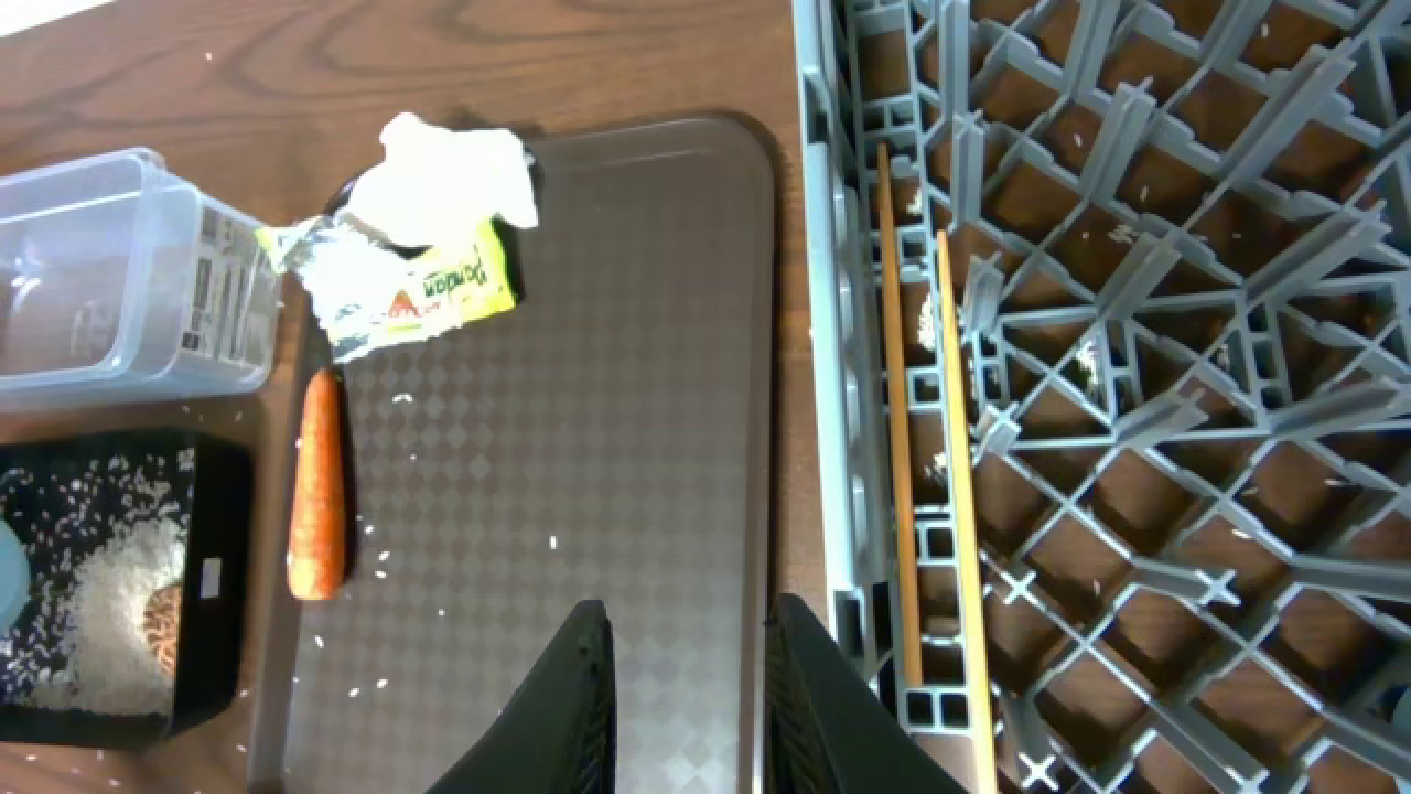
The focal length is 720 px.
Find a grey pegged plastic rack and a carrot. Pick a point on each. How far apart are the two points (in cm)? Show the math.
Grey pegged plastic rack: pixel (1207, 360), depth ≈ 27.3 cm
Carrot: pixel (320, 514), depth ≈ 40.3 cm
Difference in the image plane ≈ 41.8 cm
Depth difference = 40.3 - 27.3 = 13.0 cm
Total distance = √(difference in the image plane² + depth difference²) = √(41.8² + 13.0²) = 43.8 cm
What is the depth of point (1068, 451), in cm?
29.9
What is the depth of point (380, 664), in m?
0.40
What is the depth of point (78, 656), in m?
0.47
